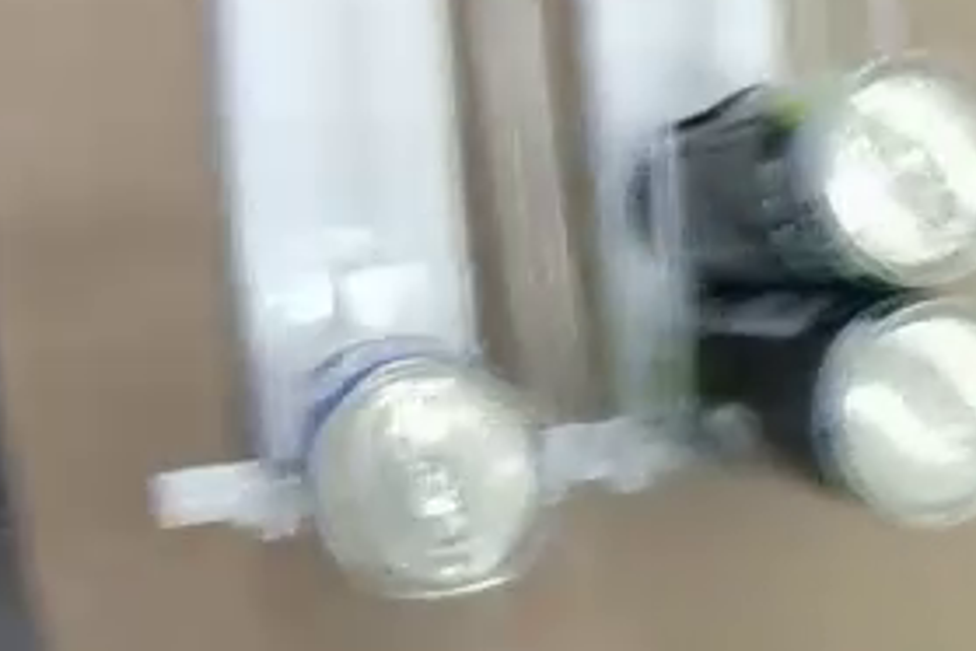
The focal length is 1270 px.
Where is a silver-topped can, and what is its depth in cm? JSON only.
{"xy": [428, 502], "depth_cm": 26.5}
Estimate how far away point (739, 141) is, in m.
0.313
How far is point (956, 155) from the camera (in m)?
0.283
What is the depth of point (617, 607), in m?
0.431
